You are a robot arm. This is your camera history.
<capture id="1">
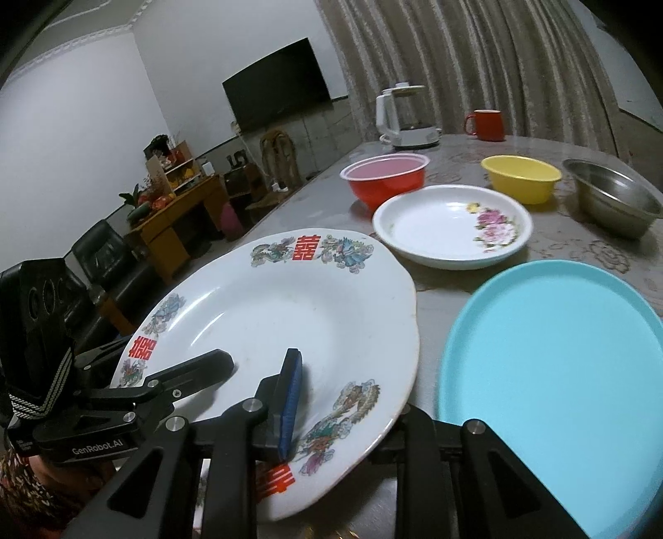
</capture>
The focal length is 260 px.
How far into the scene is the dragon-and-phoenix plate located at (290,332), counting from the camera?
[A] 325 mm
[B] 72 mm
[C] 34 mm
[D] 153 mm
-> D
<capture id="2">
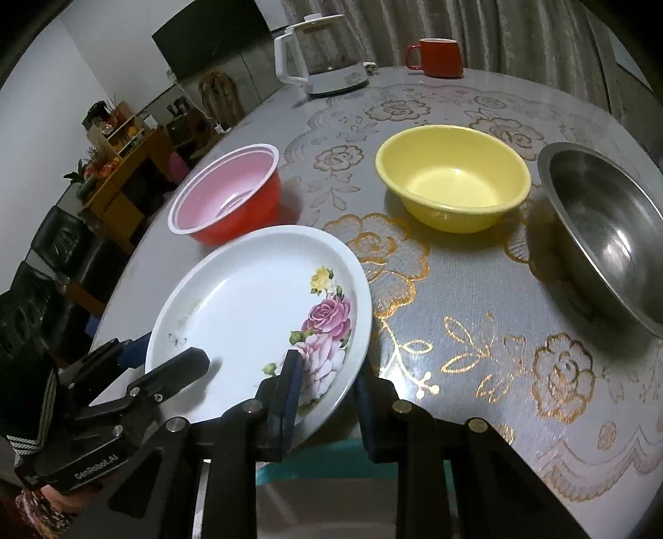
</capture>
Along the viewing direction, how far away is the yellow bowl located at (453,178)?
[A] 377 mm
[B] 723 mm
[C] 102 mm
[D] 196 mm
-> D
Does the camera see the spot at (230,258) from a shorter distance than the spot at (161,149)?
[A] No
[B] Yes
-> B
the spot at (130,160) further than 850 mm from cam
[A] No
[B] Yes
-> B
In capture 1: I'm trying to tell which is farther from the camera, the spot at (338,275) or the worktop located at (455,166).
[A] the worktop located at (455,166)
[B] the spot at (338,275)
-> A
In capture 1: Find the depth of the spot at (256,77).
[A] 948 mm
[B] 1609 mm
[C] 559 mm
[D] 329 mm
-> B
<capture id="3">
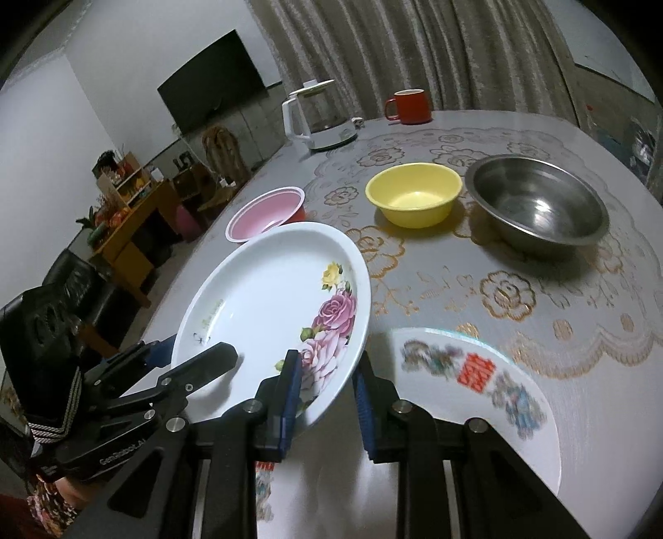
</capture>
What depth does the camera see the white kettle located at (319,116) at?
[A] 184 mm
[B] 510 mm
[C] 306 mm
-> B
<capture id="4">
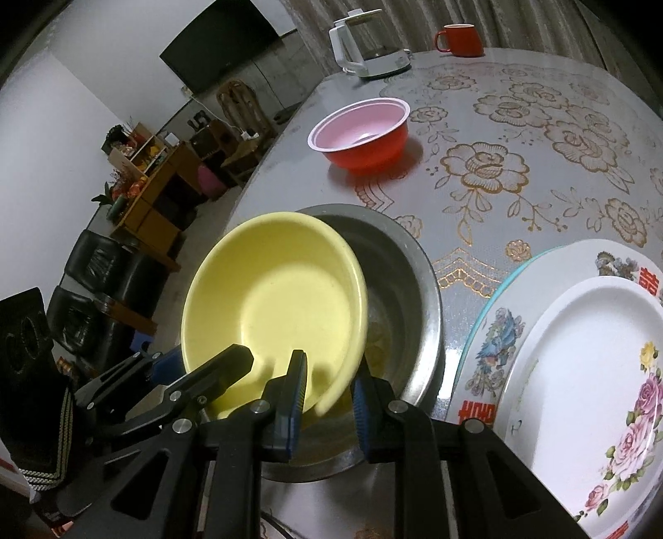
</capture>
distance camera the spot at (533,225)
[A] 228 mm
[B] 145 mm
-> B
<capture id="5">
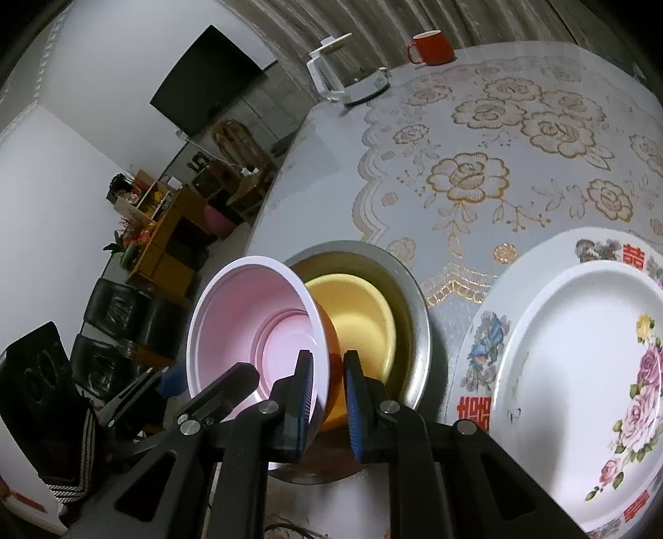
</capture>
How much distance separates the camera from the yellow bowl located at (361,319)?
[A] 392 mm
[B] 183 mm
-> B
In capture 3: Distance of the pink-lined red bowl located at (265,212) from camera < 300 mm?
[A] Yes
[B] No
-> B
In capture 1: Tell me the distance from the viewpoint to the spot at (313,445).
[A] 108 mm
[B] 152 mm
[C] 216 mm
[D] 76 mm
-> D
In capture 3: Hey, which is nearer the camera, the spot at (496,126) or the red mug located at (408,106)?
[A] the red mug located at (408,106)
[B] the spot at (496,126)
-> B
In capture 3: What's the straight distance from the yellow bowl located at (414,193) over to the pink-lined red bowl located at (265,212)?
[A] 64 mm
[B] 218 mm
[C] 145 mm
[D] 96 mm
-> B
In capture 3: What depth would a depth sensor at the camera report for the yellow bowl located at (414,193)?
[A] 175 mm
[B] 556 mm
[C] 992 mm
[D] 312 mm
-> D
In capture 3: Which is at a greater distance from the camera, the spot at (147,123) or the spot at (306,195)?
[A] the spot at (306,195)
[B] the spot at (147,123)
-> B
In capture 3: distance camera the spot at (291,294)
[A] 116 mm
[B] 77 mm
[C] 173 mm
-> C
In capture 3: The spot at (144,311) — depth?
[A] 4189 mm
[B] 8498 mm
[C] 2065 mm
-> C
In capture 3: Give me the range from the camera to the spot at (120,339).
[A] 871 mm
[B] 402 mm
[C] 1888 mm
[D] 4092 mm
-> C
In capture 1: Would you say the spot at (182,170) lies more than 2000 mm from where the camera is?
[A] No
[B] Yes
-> B
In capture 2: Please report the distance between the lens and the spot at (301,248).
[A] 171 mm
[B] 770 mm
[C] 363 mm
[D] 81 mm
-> A
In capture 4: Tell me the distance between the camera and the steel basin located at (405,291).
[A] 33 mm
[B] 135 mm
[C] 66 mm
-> B
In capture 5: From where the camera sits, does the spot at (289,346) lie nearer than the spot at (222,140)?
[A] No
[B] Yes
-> B
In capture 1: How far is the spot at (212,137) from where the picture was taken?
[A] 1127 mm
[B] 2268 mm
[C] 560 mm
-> B
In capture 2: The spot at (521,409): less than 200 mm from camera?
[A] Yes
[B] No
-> A
